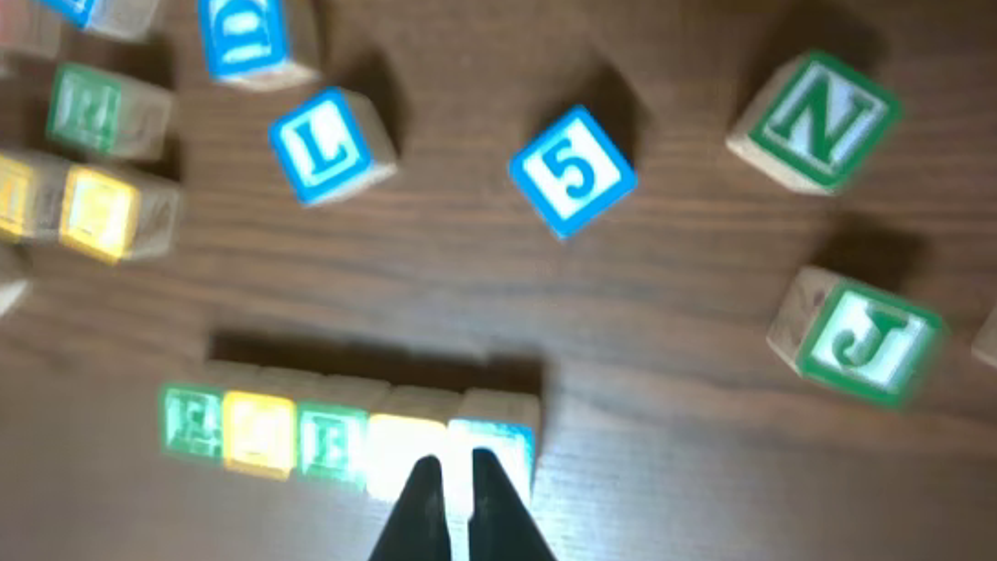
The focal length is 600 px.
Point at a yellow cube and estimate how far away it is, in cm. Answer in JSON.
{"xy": [257, 413], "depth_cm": 23.0}
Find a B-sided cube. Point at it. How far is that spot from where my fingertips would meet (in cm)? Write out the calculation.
Where the fingertips would meet: pixel (436, 499), depth ≈ 9.5 cm
B-sided cube: pixel (853, 336), depth ≈ 17.4 cm
Forward = object depth − fingertip depth = 17.4 − 9.5 = 7.9 cm
Right of the fingertips ≈ 12.3 cm
Down from the fingertips ≈ -1.8 cm
Distance = √(forward² + right² + down²) = √(7.9² + 12.3² + (-1.8)²) = 14.7 cm
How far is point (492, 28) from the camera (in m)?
0.214
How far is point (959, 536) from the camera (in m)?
0.204
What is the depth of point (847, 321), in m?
0.174
